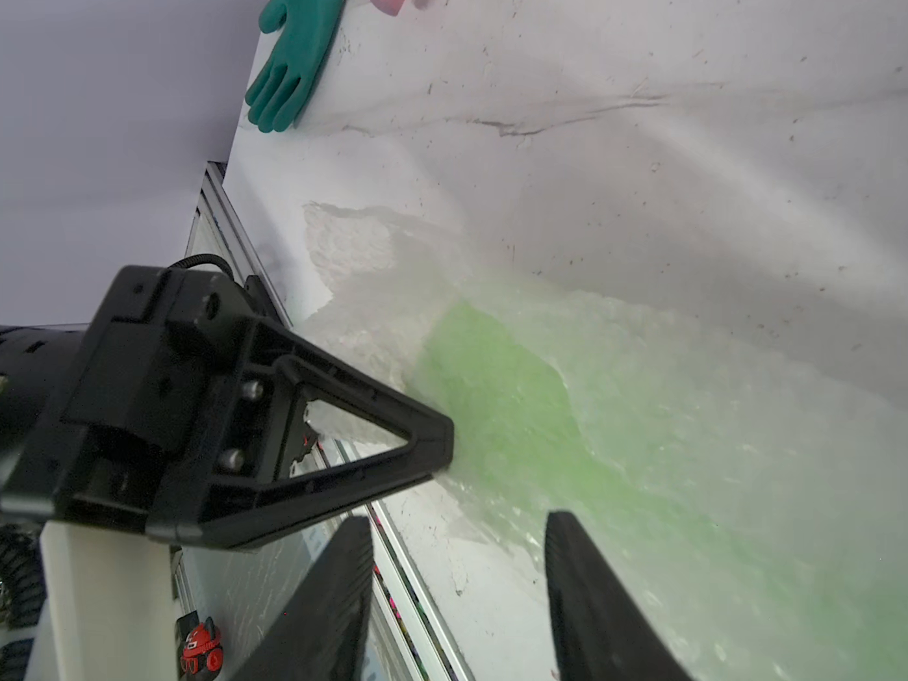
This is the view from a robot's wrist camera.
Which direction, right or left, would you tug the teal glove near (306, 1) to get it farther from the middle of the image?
Left.
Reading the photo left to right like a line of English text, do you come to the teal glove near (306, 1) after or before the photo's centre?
Before.
